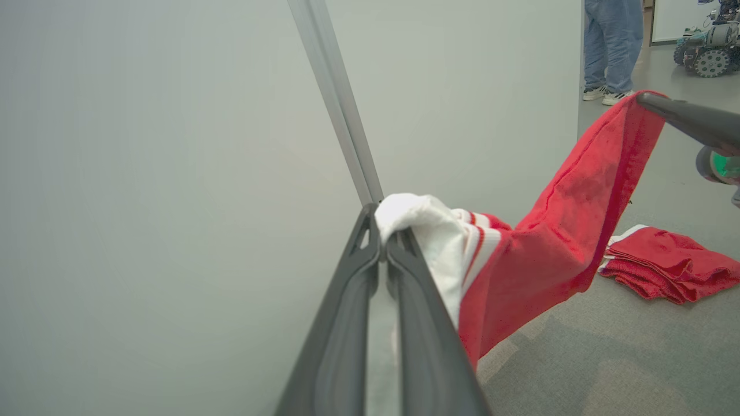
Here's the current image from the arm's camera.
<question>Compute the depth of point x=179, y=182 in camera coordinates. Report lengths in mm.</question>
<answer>I'd estimate 481 mm.</answer>
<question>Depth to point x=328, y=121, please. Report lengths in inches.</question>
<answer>That's 23.2 in.</answer>
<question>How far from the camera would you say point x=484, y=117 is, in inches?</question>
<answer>Point x=484, y=117 sits about 32.3 in away.</answer>
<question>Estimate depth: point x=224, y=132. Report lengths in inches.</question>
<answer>About 19.5 in from the camera.</answer>
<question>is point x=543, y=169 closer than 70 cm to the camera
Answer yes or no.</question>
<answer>No</answer>
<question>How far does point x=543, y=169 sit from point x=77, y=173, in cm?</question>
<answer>Best guess: 127.4 cm.</answer>
